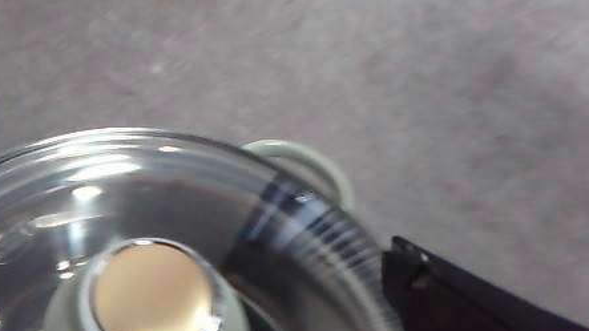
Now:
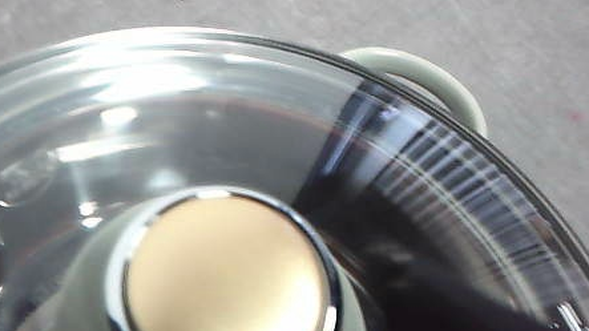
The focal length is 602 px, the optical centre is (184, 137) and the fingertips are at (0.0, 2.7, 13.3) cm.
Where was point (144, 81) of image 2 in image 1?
[103, 168]
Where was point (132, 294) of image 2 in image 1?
[96, 301]
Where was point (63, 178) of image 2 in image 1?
[40, 242]
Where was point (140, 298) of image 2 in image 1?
[101, 304]
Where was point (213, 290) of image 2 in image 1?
[148, 302]
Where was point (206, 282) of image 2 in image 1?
[144, 298]
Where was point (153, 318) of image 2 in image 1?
[109, 315]
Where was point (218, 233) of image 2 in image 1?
[152, 268]
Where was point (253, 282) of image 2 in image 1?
[172, 297]
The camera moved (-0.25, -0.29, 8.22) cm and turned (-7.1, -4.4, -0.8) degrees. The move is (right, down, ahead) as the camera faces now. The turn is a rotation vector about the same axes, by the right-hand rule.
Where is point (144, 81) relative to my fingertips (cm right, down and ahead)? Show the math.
Match in image 1: (103, 168)
Lens distortion: small, but the point shifts too little to triangulate reliably
Estimated depth: about 22.4 cm
Right of the camera = (x - centre x) * depth / focal length = (144 - 184) * 22.4 / 602 = -1.5 cm
Down from the camera = (y - centre y) * depth / focal length = (81 - 137) * 22.4 / 602 = -2.1 cm
From the fingertips = (right, down, depth) - fingertips = (-1.5, -2.1, 22.4) - (0.0, 2.7, 13.3) = (-1.5, -4.8, 9.1) cm
Would the fingertips close on that exact spot? no
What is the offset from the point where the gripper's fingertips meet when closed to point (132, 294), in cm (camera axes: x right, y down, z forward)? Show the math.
Match in image 1: (96, 301)
Lens distortion: small
Without the rotation = (96, 301) rotated by (7.1, 4.4, 0.8) degrees = (143, 221)
Shift in y = 221 - 294 = -73 px
Pixels from centre = 221 - 137 = 84 px
Depth = (focal length * move down - pixels from centre * move ahead) / shift = (602 * (-0.29) - 84 * 8.22) / (-73) = (-174.58 - 690.48) / (-73) = -865.06 / (-73) = 11.9 cm
Right of the camera = (x - centre x) * depth / focal length = (132 - 184) * 11.9 / 602 = -1.0 cm
Down from the camera = (y - centre y) * depth / focal length = (294 - 137) * 11.9 / 602 = 3.1 cm
From the fingertips = (right, down, depth) - fingertips = (-1.0, 3.1, 11.9) - (0.0, 2.7, 13.3) = (-1.0, 0.4, -1.4) cm
Would the fingertips close on that exact spot? yes
